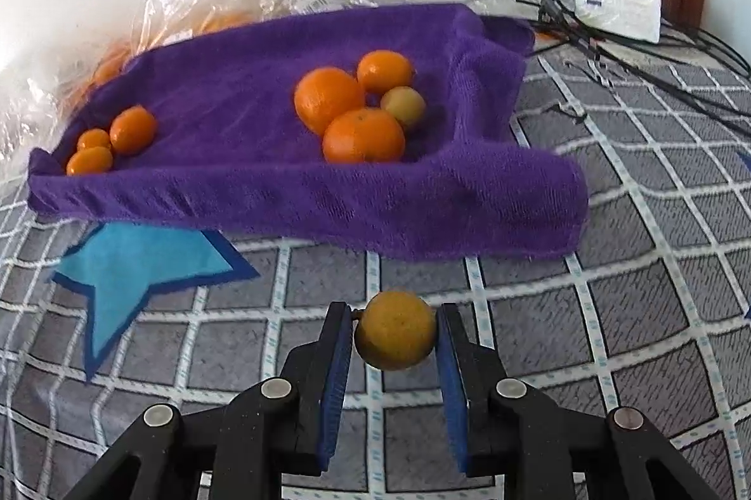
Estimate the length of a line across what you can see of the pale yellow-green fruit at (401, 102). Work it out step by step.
Physical span ≈ 2.5 cm
Endpoints: (388, 90), (420, 120)
Apparent span = sqrt((420 - 388)^2 + (120 - 90)^2) = 44 px
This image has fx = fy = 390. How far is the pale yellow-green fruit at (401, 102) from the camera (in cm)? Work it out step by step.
Depth = focal length * physical span / apparent span = 390 * 2.5 / 44 = 22.2 cm
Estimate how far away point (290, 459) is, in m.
0.06
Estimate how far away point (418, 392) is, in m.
0.13
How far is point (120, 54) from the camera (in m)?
0.38
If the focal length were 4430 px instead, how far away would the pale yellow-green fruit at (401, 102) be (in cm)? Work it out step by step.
Depth = focal length * physical span / apparent span = 4430 * 2.5 / 44 = 251.7 cm
